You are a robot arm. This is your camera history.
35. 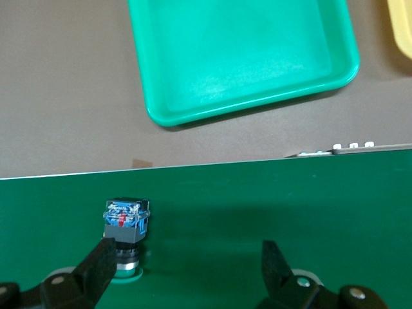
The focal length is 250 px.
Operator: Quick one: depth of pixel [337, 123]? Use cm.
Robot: Looks like 29.4 cm.
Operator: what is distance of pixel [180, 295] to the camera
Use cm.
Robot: 24.9 cm or so.
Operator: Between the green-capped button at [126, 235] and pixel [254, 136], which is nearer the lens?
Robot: Going with the green-capped button at [126, 235].
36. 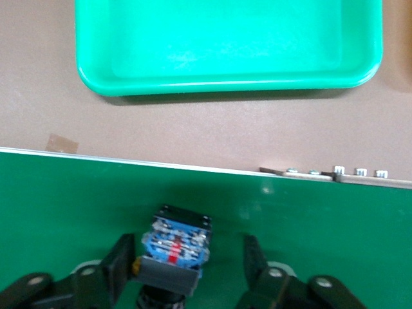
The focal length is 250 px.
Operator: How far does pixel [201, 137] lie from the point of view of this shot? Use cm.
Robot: Approximately 22.9 cm.
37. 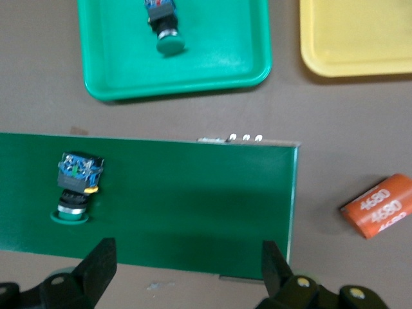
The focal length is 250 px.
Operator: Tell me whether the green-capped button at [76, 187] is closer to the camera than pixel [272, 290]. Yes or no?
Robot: No
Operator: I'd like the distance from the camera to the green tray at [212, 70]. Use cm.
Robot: Close to 34.1 cm.
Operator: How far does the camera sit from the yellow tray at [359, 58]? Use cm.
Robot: About 31.7 cm.
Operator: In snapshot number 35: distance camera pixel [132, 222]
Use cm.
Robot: It's 23.9 cm away.
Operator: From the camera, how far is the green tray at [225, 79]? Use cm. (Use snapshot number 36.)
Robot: It's roughly 20.6 cm from the lens.
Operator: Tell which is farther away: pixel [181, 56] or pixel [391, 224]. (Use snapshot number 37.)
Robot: Probably pixel [181, 56].
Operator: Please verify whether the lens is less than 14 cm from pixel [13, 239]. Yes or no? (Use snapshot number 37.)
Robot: No
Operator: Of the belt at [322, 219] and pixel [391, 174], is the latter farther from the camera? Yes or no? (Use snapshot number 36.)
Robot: Yes
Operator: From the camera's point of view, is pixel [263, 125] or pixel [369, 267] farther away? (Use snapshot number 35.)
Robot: Pixel [263, 125] is the farther one.
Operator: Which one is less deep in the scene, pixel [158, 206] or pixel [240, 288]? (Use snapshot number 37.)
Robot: Looks like pixel [158, 206].
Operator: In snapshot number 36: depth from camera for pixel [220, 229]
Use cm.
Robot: The camera is 15.9 cm from pixel [220, 229].
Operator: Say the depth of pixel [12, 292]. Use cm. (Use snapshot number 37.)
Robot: Roughly 9.9 cm from the viewpoint.
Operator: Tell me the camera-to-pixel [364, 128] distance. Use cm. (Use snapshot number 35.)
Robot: Roughly 28.9 cm from the viewpoint.
